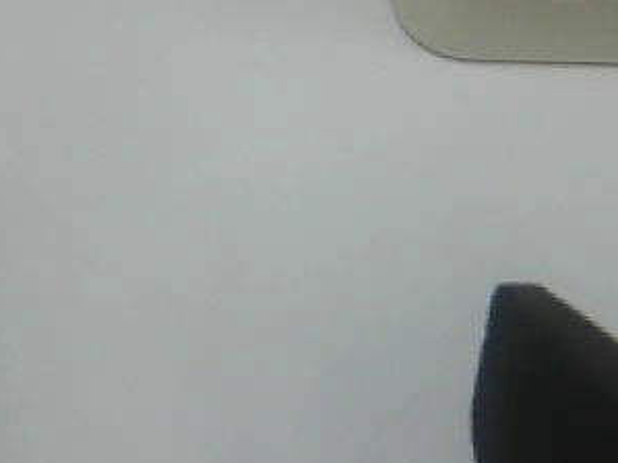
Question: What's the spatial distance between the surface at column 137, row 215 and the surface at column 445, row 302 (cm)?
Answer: about 12.2 cm

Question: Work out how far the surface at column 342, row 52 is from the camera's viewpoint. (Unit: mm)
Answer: about 470 mm

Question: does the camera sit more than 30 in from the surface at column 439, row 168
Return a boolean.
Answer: false

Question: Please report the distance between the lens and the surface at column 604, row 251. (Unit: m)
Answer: about 0.438 m

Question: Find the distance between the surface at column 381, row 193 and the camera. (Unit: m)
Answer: about 0.431 m

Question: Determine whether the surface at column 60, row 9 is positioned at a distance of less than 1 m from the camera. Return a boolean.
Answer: true

